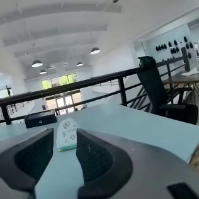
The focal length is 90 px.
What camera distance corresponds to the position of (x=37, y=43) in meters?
3.56

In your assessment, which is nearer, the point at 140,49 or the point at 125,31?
the point at 125,31

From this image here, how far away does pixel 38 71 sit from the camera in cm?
550.8

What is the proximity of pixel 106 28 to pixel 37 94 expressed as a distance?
5.67 metres

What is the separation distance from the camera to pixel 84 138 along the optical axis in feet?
0.32

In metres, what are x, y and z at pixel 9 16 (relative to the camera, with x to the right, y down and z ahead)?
(-2.758, -2.766, 1.415)

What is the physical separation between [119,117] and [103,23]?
5.29 m

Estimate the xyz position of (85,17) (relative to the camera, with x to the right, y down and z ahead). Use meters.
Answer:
(-0.336, -3.563, 3.283)

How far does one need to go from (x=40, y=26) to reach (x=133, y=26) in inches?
161.25

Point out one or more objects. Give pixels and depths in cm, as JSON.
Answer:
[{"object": "pouch", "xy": [67, 135], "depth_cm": 43.2}]

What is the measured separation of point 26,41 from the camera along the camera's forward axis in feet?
9.64

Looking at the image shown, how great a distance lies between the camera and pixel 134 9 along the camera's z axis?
10.308ft

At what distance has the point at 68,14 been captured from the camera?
2.75 m

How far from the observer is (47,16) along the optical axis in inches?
92.74

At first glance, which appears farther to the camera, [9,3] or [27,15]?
[27,15]

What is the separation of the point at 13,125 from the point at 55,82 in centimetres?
635.3

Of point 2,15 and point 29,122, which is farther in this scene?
point 2,15

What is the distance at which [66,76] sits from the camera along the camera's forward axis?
262.99 inches
